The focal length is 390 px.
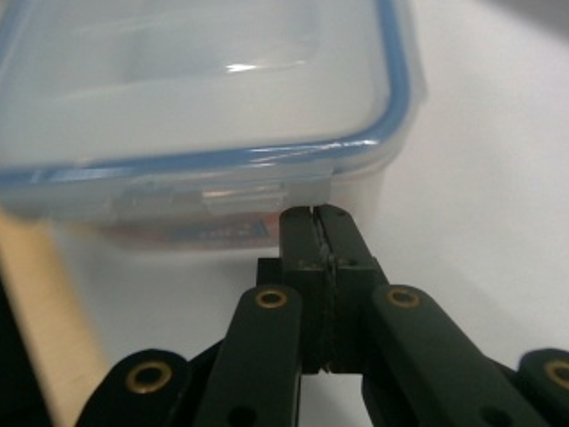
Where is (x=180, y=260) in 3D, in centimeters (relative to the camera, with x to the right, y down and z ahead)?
(-4.2, 1.9, 15.4)

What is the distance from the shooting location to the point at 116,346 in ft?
0.463

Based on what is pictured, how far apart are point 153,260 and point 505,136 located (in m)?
0.151

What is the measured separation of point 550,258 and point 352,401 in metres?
0.083

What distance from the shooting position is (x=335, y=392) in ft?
0.414

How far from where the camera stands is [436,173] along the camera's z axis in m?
0.154

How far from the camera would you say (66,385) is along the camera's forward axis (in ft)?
0.436

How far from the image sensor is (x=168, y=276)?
0.151 m

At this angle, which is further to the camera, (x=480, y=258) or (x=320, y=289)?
(x=480, y=258)

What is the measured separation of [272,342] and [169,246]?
10.8 centimetres

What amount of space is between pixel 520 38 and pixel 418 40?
0.044m

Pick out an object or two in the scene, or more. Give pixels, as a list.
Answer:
- box (189, 98)

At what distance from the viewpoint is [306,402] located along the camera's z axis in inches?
4.97

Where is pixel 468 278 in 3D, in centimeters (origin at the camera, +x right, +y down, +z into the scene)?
(6.4, 2.3, 13.5)

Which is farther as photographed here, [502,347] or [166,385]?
[502,347]

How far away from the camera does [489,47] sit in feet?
0.582

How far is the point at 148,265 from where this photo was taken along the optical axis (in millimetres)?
154

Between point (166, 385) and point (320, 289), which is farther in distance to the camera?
point (320, 289)
